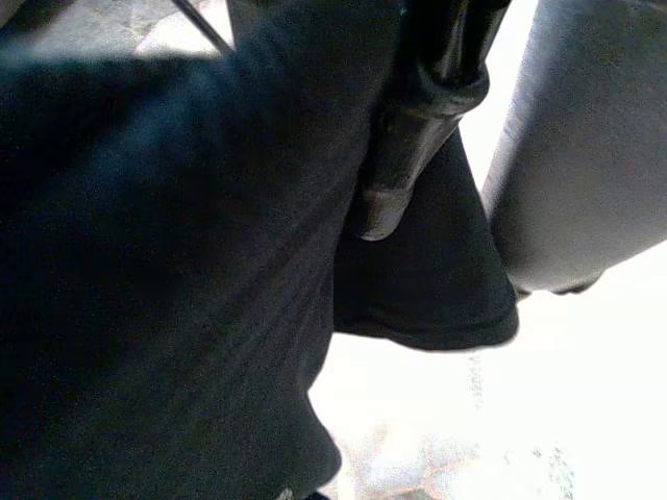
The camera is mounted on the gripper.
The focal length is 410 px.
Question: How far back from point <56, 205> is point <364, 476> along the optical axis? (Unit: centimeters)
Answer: 50.1 cm

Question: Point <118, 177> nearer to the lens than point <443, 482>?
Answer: yes

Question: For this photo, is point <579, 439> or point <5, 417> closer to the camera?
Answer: point <5, 417>

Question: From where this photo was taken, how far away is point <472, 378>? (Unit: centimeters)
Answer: 56.1 cm

